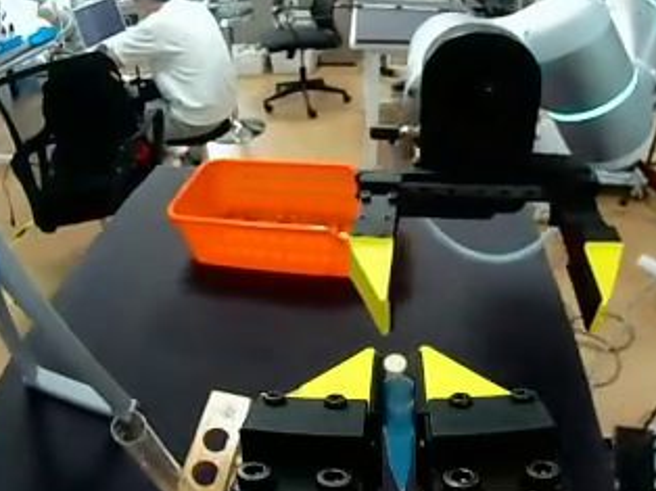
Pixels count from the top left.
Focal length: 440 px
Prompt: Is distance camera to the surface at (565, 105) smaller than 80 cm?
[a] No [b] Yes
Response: [b]

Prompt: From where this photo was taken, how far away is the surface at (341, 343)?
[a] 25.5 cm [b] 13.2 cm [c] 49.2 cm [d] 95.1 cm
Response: [c]

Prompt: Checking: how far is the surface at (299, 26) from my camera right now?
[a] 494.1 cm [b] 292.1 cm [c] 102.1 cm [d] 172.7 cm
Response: [b]

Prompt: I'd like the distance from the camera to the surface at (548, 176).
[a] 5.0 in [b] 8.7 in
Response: [b]

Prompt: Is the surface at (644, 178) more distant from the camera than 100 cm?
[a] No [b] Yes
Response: [b]

